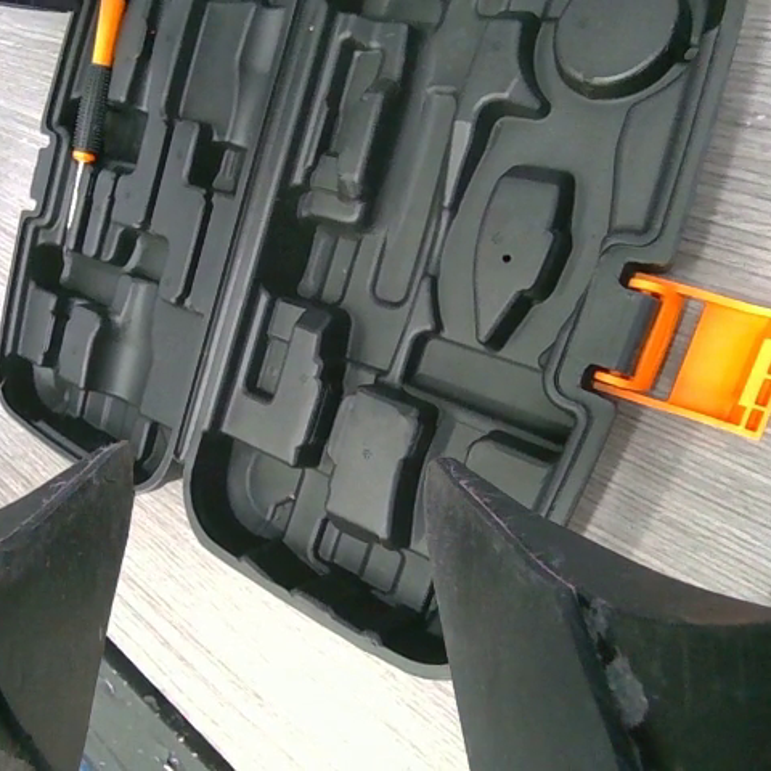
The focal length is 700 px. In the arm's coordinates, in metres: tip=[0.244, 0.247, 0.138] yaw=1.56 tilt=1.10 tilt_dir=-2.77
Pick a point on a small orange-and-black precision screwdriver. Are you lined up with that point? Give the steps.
Small orange-and-black precision screwdriver: pixel (89, 127)
Where the gripper would land if it went straight down: (486, 460)
Error right in the picture ≈ -0.183 m
Error up in the picture ≈ 0.162 m
Picture right, in the arm's axes = (cos(yaw), sin(yaw)) = (cos(1.56), sin(1.56)) = (0.011, 1.000)
Picture up, in the arm's axes = (-sin(yaw), cos(yaw)) = (-1.000, 0.011)
Move = error right × picture right + error up × picture up = -0.183 × (0.011, 1.000) + 0.162 × (-1.000, 0.011) = (-0.164, -0.181) m
Goal = tip + move = (0.244, 0.247) + (-0.164, -0.181) = (0.080, 0.066) m
Length of the move = √((-0.164)² + (-0.181)²) = 0.244 m
Lined up (within 0.02 m)? 0.244 ≥ 0.02, so no
